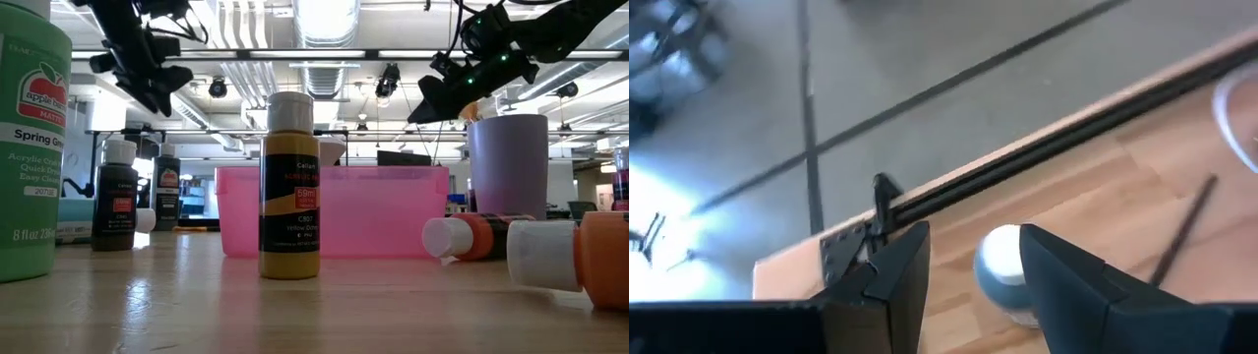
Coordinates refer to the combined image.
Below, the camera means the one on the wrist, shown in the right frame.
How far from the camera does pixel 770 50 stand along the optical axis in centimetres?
245.9

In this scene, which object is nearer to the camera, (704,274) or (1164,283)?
(1164,283)

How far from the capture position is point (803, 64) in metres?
2.204

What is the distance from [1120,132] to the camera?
1.131 feet

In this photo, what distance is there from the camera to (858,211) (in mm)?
1461

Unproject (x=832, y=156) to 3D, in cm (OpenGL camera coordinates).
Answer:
(-60.0, 12.3, -168.3)

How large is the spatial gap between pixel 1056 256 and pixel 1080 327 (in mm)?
17

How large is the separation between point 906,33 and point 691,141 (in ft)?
5.468

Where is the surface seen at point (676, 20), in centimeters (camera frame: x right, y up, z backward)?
(-210.2, 123.8, -245.8)

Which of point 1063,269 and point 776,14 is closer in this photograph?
point 1063,269

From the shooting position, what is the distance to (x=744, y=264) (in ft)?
5.027

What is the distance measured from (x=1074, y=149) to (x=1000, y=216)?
11.3 cm

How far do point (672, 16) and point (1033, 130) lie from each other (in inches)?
115.17

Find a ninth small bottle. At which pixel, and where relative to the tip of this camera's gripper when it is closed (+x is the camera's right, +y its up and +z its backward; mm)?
(1008,268), offset (28, -36, -88)

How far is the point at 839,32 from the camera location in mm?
2254

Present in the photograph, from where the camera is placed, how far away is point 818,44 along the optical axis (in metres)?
2.269

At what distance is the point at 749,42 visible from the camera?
8.586 ft
